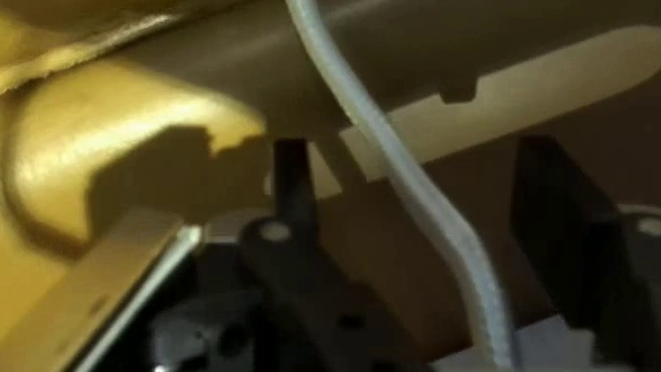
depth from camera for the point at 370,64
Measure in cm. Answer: About 19.4cm.
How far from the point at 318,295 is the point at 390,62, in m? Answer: About 0.102m.
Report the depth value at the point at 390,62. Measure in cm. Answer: About 19.4cm.
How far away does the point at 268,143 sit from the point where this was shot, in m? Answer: About 0.199m.
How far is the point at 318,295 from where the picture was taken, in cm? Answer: About 10.3cm.
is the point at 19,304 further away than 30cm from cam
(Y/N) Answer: N.
